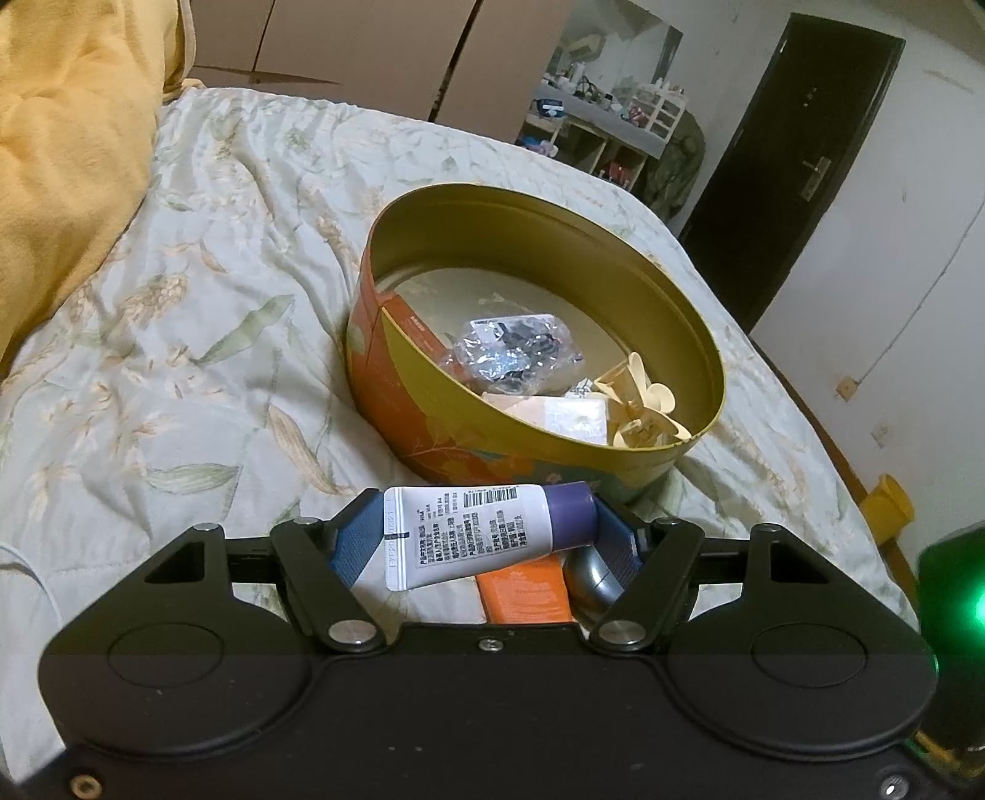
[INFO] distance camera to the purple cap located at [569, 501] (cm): 14.1
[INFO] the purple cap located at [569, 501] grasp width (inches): 0.6
